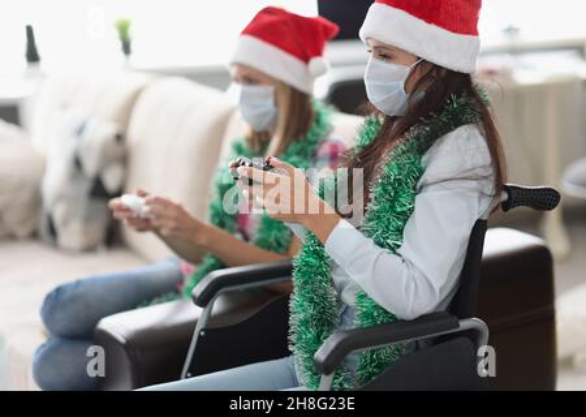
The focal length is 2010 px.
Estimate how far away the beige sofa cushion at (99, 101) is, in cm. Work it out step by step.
Edges: (24, 116), (153, 77)
Actual span ≈ 43.2 cm
Span in pixels = √((153 - 24)² + (116 - 77)²) = 135 px
Depth = focal length · actual span / span in pixels = 2010 · 43.2 / 135 = 643.2 cm
